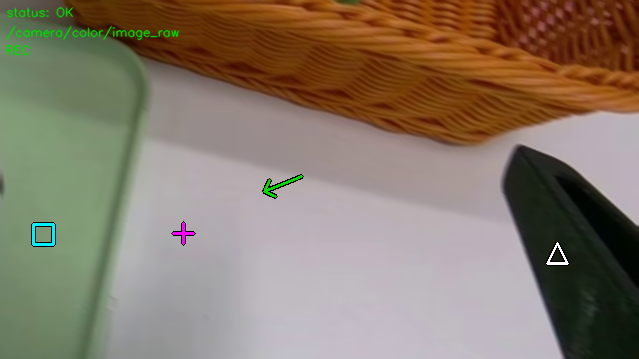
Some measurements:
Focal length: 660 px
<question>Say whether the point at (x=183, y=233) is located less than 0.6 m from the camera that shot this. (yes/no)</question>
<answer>Yes</answer>
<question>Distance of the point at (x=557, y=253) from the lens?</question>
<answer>0.107 m</answer>
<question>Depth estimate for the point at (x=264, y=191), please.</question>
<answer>0.312 m</answer>
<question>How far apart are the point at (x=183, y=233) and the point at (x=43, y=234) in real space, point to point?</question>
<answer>0.060 m</answer>
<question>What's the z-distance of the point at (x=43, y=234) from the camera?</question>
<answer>0.264 m</answer>
